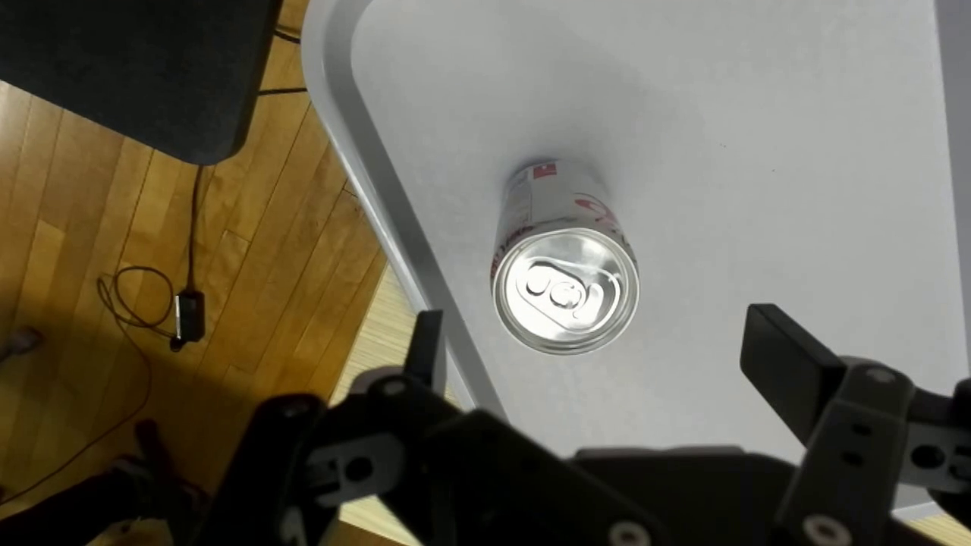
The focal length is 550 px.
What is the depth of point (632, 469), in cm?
9.0
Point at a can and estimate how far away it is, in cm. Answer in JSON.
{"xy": [564, 281], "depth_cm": 20.3}
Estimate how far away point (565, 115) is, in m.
0.282
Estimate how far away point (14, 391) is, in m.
1.357
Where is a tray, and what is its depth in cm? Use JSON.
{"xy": [749, 114], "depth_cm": 27.5}
